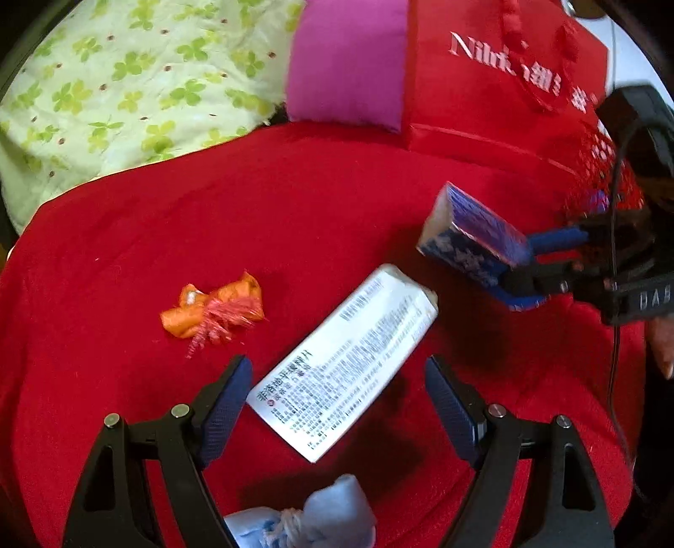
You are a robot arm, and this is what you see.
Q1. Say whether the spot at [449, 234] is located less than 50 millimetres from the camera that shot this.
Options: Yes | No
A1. No

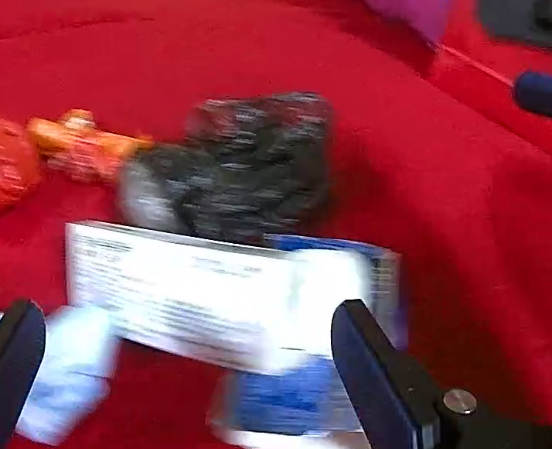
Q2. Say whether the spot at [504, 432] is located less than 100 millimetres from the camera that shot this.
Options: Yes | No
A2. Yes

